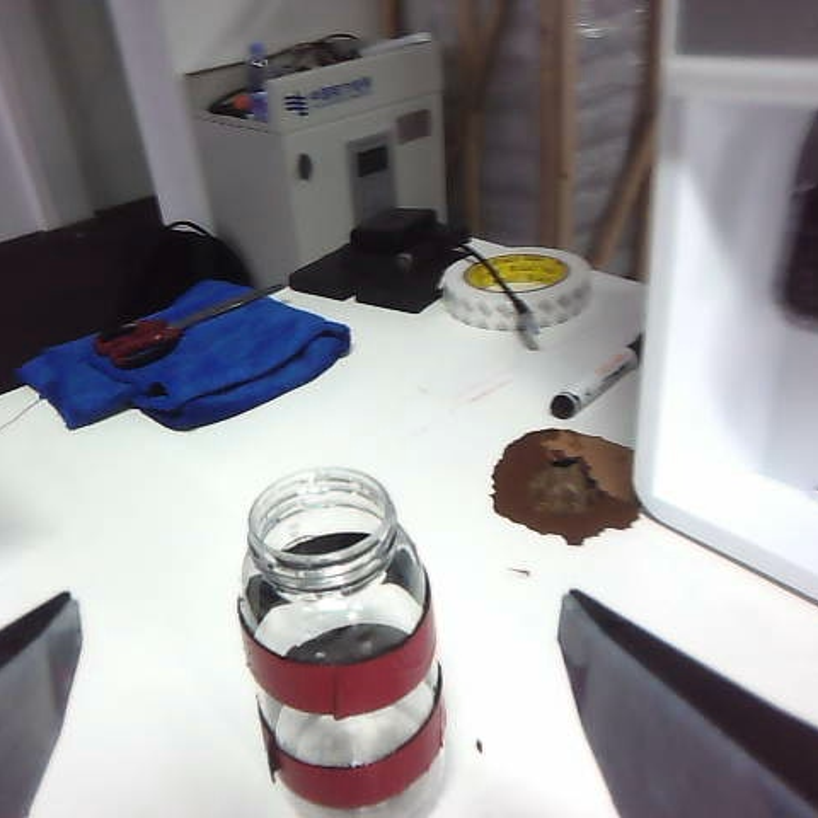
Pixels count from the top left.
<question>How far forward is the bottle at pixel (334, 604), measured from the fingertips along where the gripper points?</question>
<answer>0.101 metres</answer>
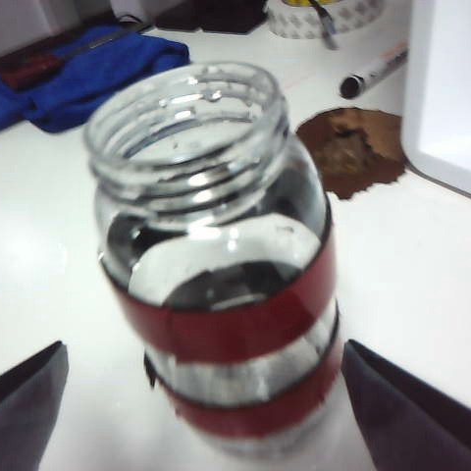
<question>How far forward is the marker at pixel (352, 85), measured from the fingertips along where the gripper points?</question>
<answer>0.287 metres</answer>
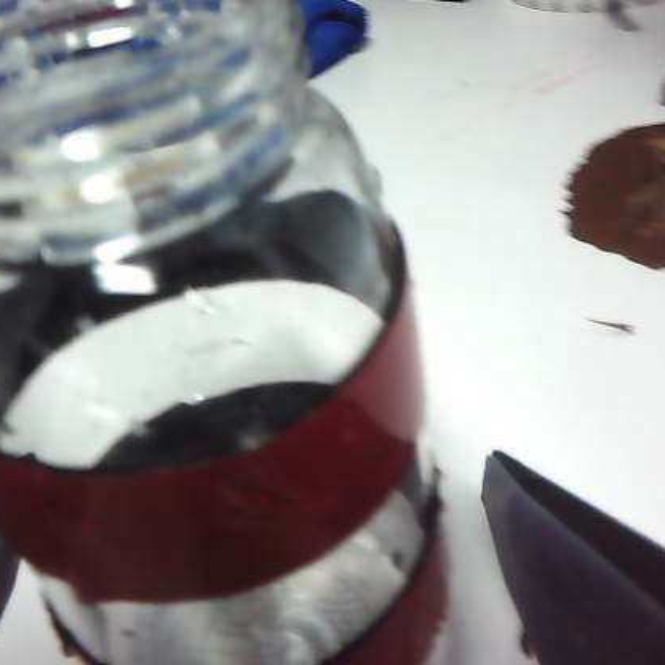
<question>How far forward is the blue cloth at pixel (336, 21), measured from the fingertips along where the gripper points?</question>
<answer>0.372 metres</answer>
